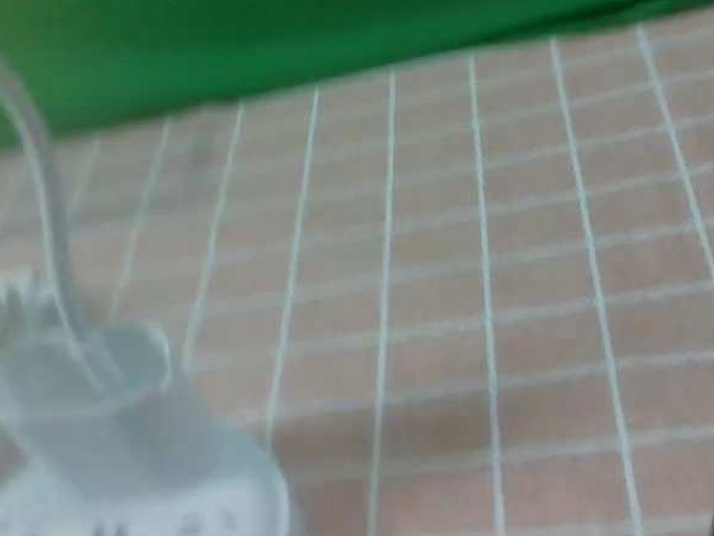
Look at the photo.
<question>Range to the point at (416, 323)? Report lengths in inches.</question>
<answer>19.1</answer>
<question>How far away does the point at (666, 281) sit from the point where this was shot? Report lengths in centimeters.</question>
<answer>45.9</answer>
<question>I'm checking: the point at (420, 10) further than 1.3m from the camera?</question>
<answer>no</answer>
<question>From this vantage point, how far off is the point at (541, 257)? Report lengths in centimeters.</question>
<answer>49.4</answer>
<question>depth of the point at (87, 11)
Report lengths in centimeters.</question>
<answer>69.2</answer>
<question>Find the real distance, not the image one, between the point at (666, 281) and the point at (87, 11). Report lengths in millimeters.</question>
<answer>413</answer>
